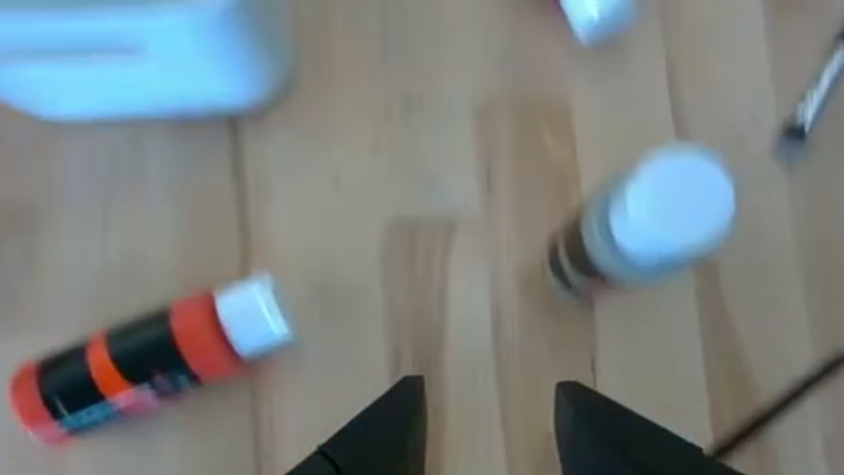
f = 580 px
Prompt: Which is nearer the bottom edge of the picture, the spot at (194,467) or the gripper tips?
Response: The spot at (194,467).

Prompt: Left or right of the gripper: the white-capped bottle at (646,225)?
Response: right

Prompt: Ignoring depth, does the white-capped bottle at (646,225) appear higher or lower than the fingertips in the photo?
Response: Higher.

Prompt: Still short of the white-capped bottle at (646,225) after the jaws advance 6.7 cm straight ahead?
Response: No.

